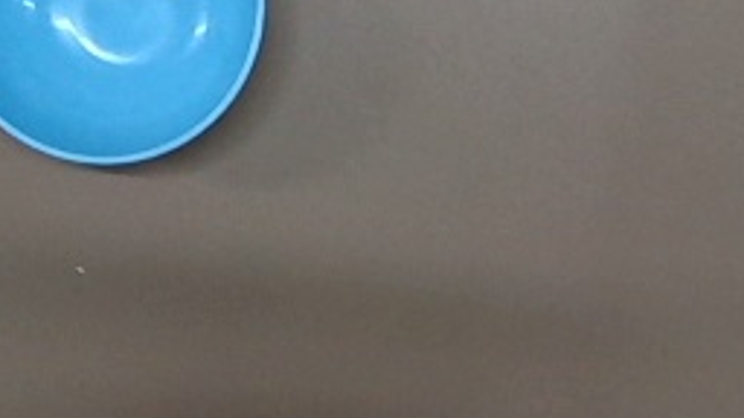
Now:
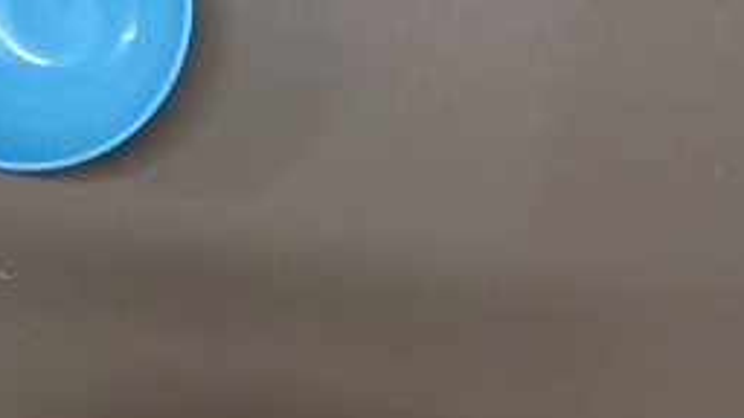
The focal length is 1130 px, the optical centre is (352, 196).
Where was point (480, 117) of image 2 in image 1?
[544, 104]
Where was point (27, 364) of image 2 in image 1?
[105, 354]
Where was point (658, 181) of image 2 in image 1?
[720, 163]
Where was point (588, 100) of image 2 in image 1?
[649, 84]
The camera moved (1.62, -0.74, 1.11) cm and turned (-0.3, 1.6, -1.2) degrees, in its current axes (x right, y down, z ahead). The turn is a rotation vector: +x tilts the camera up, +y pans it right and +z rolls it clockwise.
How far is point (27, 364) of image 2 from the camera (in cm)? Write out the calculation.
In image 1: (105, 354)
Lens distortion: small
Corrected for the turn = (105, 354) rotated by (0.3, -1.6, 1.2) degrees = (69, 343)
Parallax in x = 69 - 27 = 42 px
Pixels from centre = 69 - 352 = -283 px
Depth = (focal length * move right - pixels from centre * move ahead) / parallax = (1130 * 1.62 - (-283) * 1.11) / 42 = (1830.6 - (-314.13)) / 42 = 2144.73 / 42 = 51.1 cm
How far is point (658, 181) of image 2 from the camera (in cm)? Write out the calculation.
In image 1: (720, 163)
Lens distortion: small
Corrected for the turn = (720, 163) rotated by (0.3, -1.6, 1.2) degrees = (686, 165)
Parallax in x = 686 - 658 = 28 px
Pixels from centre = 686 - 352 = 334 px
Depth = (focal length * move right - pixels from centre * move ahead) / parallax = (1130 * 1.62 - 334 * 1.11) / 28 = (1830.6 - 370.74) / 28 = 1459.86 / 28 = 52.1 cm
